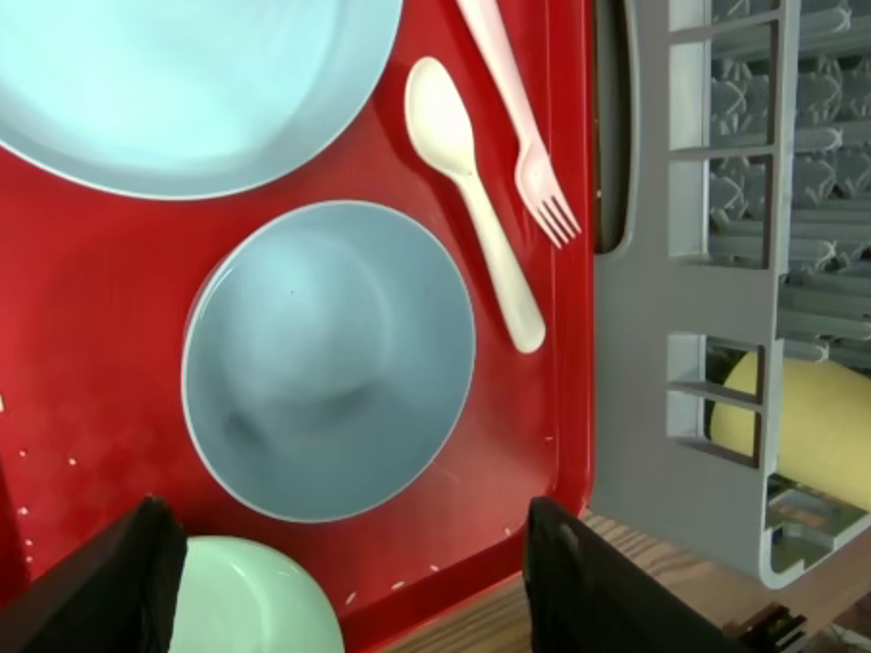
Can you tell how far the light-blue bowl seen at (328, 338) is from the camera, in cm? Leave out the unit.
27.3
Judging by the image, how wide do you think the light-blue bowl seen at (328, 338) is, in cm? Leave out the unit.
11.5
